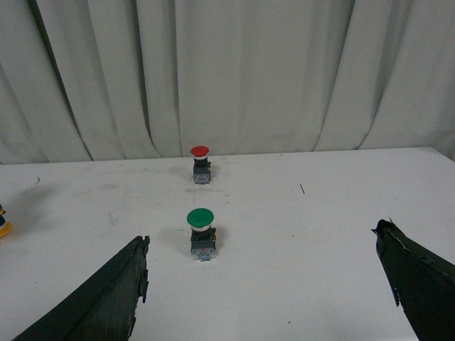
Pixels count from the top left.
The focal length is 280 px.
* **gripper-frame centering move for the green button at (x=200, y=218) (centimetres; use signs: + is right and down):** -5, 18
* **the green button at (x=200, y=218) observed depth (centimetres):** 39
